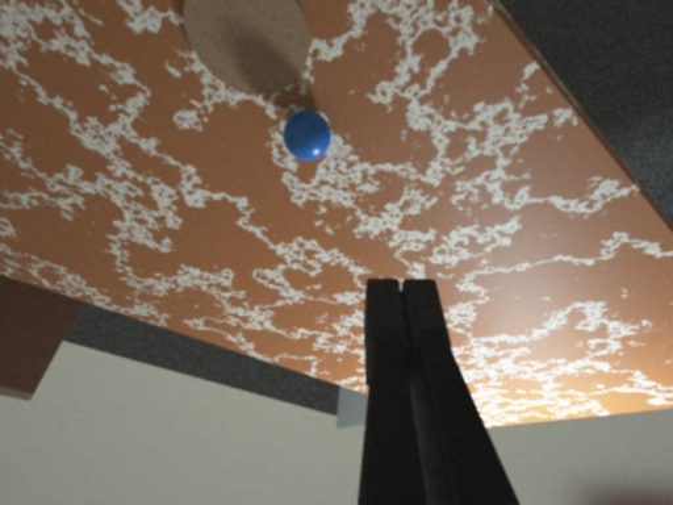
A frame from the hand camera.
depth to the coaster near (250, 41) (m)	0.268
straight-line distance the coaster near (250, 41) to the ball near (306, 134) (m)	0.075
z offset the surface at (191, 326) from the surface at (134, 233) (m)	0.241
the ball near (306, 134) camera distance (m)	0.291
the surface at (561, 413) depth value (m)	0.979
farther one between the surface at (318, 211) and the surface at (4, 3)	surface at (318, 211)
